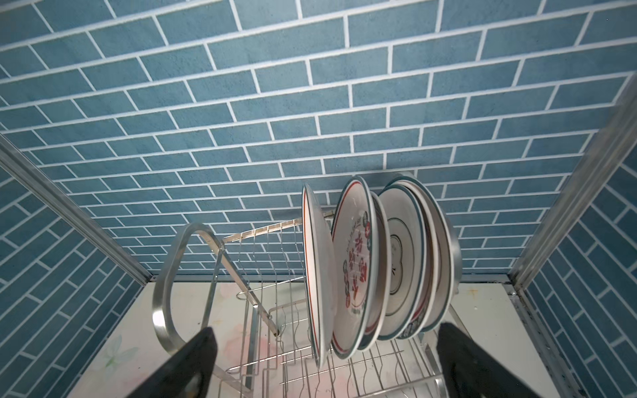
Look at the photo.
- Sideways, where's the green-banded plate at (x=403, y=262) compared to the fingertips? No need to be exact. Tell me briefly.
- 10 centimetres to the right, approximately.
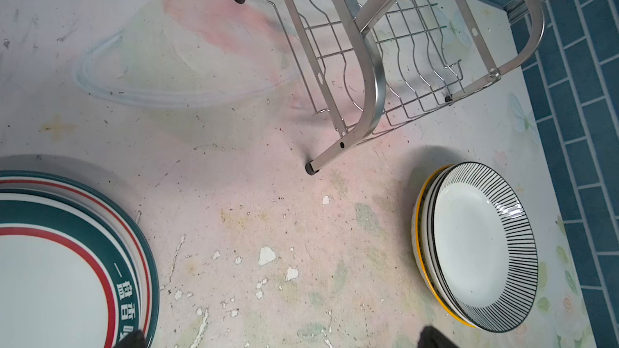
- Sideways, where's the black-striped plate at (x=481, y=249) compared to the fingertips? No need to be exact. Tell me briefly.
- 29 centimetres to the right, approximately.
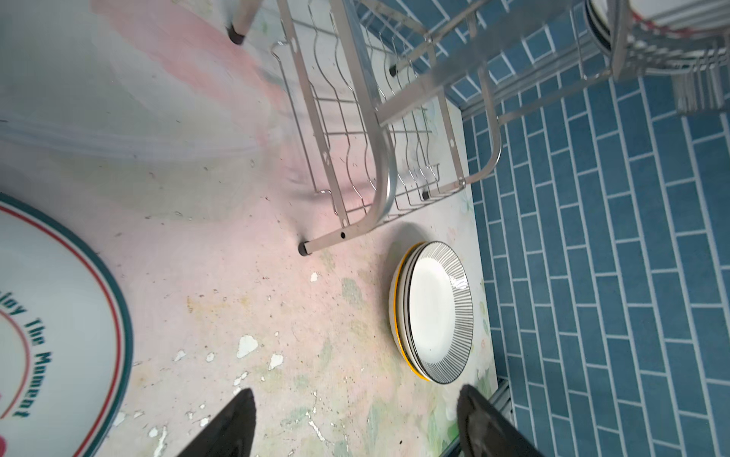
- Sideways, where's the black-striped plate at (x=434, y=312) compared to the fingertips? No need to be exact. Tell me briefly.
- 13 centimetres to the right, approximately.
